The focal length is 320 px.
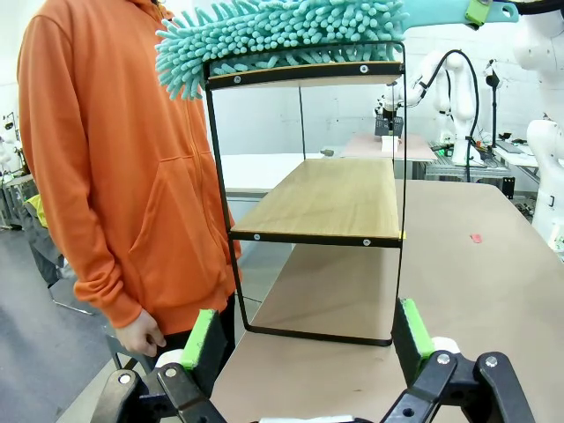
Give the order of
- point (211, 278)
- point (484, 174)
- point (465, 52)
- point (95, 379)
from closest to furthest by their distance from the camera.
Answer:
point (211, 278) < point (95, 379) < point (484, 174) < point (465, 52)

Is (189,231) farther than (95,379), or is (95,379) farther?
(95,379)

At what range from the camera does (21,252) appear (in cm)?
270.9

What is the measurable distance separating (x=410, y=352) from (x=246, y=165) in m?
1.39

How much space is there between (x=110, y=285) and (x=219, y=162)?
32.7 centimetres

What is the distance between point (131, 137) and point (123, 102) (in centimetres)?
6.2

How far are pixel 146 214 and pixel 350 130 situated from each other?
10.641 ft

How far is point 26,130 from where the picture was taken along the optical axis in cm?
37.5

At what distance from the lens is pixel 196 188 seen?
0.60 metres

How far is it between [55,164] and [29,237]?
1713 millimetres

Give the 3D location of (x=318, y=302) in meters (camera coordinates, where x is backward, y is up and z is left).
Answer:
(-0.499, -0.121, -0.048)

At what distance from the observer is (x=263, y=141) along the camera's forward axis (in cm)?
295.8

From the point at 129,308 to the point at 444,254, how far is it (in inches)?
24.34

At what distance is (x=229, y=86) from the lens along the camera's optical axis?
309 millimetres

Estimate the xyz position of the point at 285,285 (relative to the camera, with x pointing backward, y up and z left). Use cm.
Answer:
(-54.7, -10.2, 0.6)

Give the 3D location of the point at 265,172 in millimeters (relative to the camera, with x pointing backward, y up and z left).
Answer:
(-1296, 228, 95)

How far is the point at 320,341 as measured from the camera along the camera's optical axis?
414 mm

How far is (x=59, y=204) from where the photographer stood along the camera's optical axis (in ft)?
1.37

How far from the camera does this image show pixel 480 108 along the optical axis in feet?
8.53

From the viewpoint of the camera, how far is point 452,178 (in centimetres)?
186.1

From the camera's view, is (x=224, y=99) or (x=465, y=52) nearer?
(x=224, y=99)

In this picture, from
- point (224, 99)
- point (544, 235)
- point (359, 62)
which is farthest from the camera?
point (224, 99)
